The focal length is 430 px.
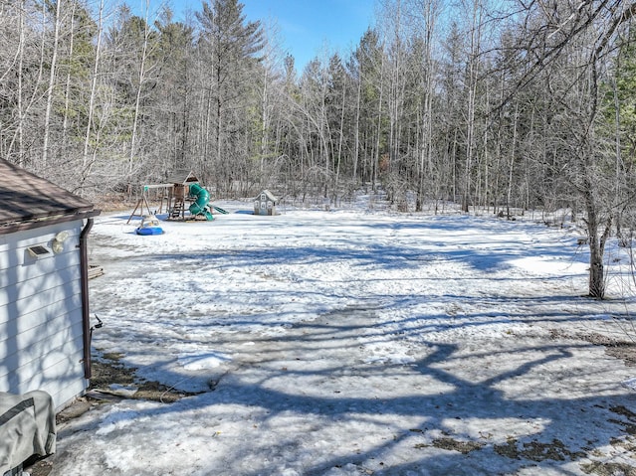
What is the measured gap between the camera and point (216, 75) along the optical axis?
32.1 m

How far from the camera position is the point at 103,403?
4.38 meters

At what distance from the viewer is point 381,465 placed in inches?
136

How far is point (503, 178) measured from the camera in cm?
2474

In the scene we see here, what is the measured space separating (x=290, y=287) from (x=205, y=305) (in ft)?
6.30

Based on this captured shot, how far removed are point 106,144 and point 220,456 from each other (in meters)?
16.7

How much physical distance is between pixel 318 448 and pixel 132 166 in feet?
57.3

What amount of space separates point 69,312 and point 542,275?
379 inches

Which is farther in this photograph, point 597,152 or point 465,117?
point 465,117

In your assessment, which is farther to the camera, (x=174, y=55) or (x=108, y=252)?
(x=174, y=55)

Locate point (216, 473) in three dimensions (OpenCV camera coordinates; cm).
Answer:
(-78, 180, 329)

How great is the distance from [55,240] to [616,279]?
1034 cm

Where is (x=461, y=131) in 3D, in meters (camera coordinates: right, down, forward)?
(9.48, -7.04, 28.39)

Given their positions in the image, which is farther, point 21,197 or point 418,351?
point 418,351

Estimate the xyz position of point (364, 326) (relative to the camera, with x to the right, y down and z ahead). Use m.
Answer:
(0.75, 1.42, 6.91)

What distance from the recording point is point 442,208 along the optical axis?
24772 millimetres

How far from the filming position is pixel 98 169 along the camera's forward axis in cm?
1165

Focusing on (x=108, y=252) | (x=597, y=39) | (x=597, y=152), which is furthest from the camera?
(x=108, y=252)

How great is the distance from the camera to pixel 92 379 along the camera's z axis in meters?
4.91

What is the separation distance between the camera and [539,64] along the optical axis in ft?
12.2

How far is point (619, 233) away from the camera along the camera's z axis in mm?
6135

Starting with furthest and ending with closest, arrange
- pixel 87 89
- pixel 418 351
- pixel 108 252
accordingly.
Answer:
pixel 87 89 → pixel 108 252 → pixel 418 351

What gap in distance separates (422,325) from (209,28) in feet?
103
